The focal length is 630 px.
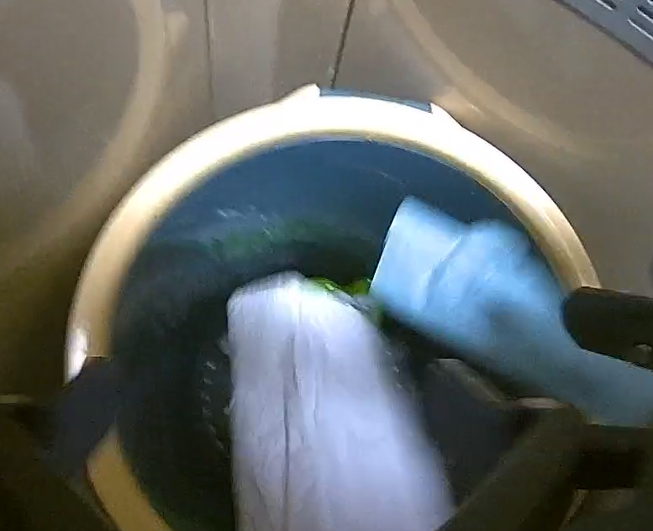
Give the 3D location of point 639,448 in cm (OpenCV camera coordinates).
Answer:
(4.8, 2.9, 8.5)

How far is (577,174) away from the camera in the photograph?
1.110 feet

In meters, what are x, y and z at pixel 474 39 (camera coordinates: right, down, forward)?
(0.075, -0.112, 0.294)

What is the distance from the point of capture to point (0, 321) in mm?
272

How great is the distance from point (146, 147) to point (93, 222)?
4.9cm

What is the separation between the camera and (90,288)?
0.303 meters

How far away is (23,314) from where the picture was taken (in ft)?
0.959

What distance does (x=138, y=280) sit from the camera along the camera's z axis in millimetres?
325

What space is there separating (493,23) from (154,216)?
197 millimetres

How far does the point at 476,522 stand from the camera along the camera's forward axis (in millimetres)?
70

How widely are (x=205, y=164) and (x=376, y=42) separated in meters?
0.119

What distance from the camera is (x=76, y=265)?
1.060ft

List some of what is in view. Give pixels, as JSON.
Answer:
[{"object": "white paper napkin", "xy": [323, 413]}]

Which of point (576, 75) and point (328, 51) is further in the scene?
point (328, 51)

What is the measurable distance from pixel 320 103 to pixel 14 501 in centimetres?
30.0

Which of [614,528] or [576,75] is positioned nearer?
[614,528]

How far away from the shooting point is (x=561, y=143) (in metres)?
0.324
